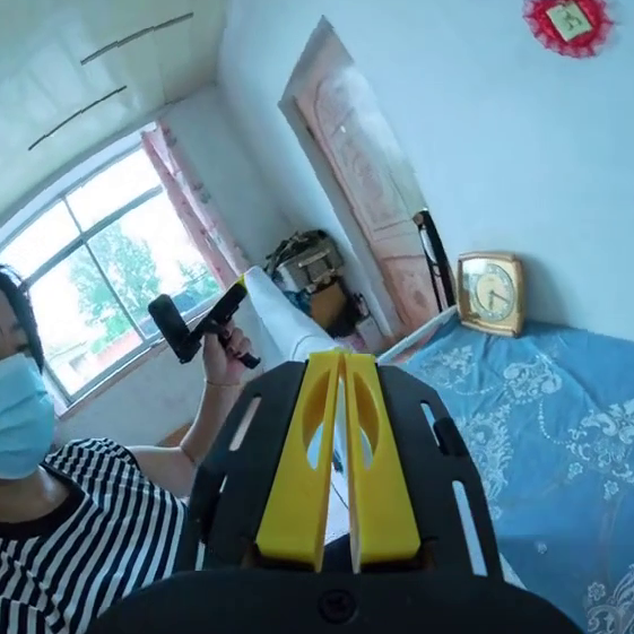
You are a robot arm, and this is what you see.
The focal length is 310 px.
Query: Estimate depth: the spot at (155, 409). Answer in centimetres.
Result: 324.5 centimetres
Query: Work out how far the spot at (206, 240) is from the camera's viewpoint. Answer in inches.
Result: 126.8 inches
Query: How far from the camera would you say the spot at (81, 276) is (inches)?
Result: 123.2 inches
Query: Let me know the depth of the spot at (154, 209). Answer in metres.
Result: 3.326 metres
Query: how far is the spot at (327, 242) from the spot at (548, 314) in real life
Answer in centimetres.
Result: 194.5 centimetres
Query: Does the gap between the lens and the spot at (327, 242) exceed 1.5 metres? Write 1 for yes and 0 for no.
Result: 1
